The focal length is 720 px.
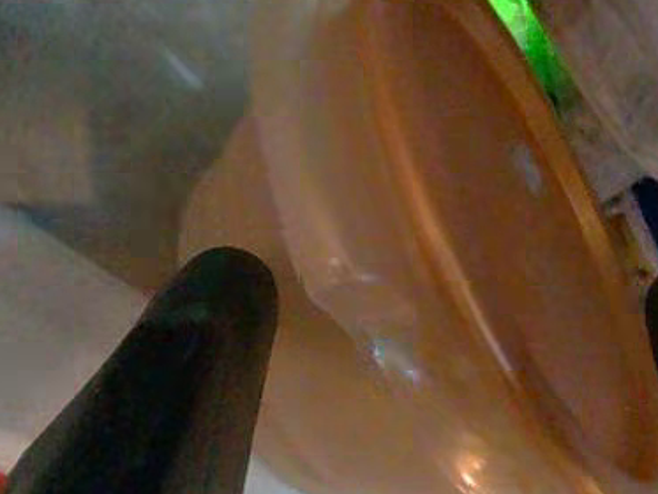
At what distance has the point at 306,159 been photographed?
8.5cm

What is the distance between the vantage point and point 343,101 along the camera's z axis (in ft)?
0.28

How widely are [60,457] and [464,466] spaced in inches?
1.99

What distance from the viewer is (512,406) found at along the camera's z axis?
88 millimetres

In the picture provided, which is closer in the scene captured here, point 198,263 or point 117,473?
point 117,473

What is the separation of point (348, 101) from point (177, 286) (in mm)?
30

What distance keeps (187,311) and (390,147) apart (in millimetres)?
30

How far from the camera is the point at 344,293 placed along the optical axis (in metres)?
0.08

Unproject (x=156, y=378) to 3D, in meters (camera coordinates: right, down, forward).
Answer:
(-0.016, 0.012, 0.070)

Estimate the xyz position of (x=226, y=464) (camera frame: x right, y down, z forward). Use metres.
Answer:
(-0.011, 0.024, 0.079)

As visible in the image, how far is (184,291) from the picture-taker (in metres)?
0.08

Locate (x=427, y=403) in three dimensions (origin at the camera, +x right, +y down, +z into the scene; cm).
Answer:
(1.2, 1.9, 8.7)

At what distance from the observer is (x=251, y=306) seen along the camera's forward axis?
8.7 cm

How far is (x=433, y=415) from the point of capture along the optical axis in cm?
8.8

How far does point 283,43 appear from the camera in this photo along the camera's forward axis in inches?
3.59

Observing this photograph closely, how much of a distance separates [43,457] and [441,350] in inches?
1.71

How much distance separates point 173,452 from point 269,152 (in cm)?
3.8

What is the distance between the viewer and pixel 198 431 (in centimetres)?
6.9
